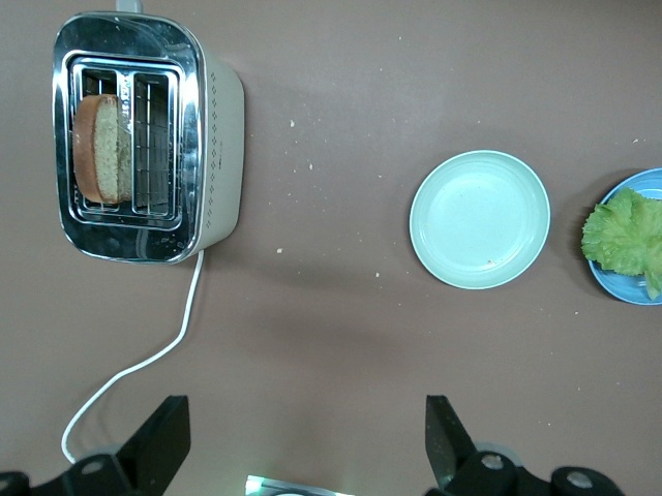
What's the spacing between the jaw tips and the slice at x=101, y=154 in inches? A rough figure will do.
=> 13 in
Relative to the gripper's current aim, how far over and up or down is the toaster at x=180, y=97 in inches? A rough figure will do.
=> 6 in left; 8 in up
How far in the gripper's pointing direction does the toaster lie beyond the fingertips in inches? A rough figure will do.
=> 10 in
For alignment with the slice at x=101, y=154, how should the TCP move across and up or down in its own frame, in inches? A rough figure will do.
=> 8 in left; 5 in up
